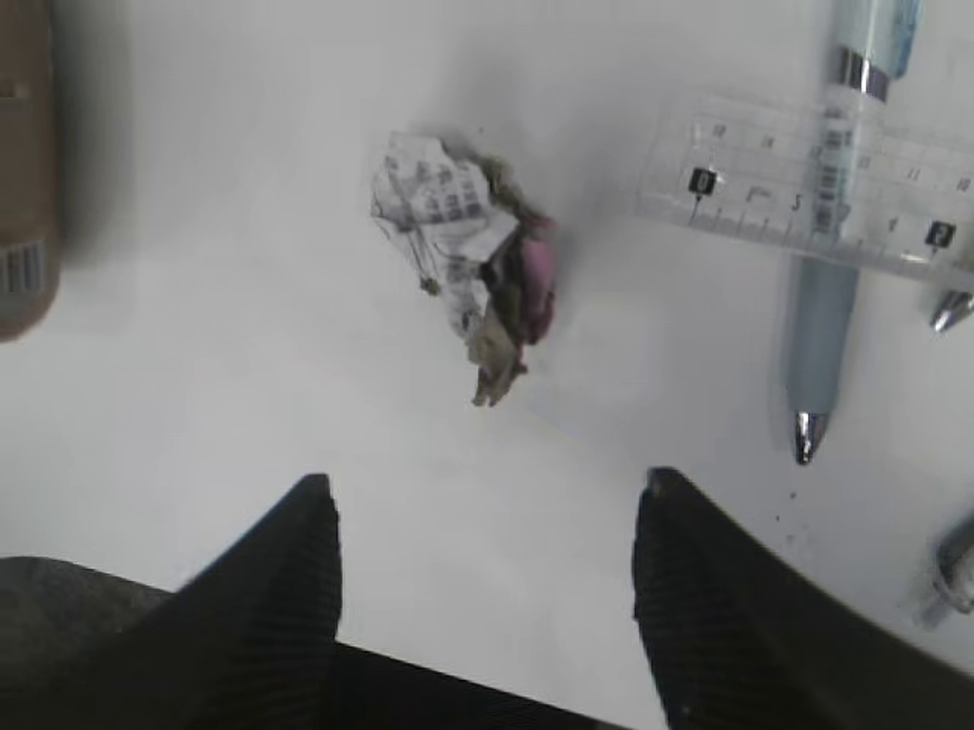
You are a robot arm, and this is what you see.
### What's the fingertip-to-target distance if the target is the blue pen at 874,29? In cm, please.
11.7 centimetres

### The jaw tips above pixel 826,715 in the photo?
yes

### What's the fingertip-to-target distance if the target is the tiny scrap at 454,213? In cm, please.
7.4 centimetres

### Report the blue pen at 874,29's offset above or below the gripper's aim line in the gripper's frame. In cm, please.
6.7 centimetres up

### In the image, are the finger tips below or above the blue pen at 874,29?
below

